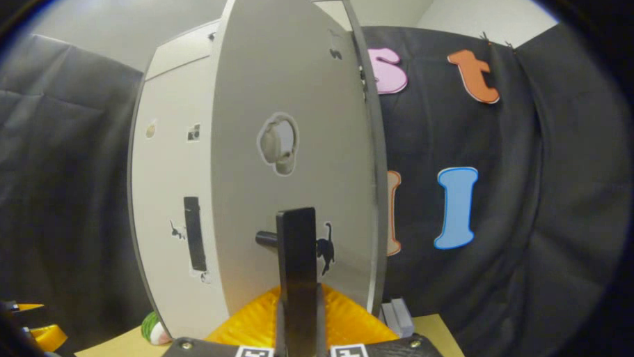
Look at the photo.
point (401,49) depth estimate ... 26 in.
the small grey box at (399,316) camera range ... 18 in.
lens-to-point (424,274) distance ... 26 in.
the small grey box at (399,316) to point (401,49) dist ... 38 in.
d(point (399,99), point (413,208)) ... 16 in.
